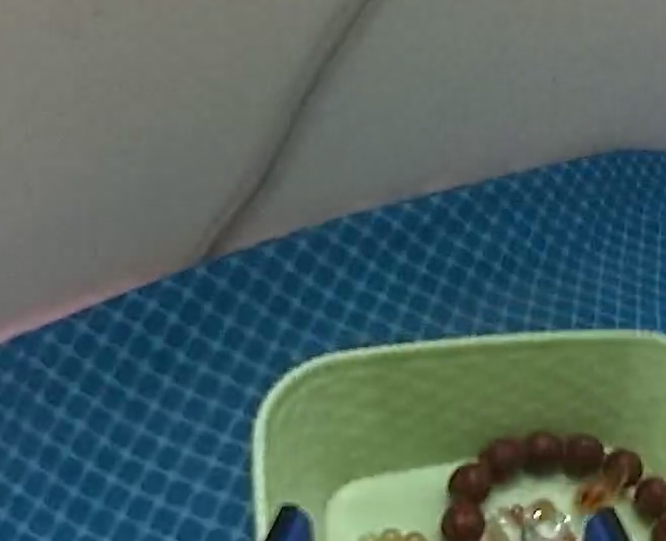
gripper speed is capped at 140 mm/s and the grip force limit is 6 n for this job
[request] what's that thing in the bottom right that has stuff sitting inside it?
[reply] it's a light green plastic container with rounded corners.
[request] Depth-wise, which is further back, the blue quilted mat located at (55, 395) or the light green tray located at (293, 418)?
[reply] the blue quilted mat
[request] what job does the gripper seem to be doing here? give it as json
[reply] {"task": "picking up or placing beaded jewellery in a container"}
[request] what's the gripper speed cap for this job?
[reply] 140 mm/s
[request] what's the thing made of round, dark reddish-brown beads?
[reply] a beaded bracelet
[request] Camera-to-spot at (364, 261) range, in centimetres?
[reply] about 29.2 cm
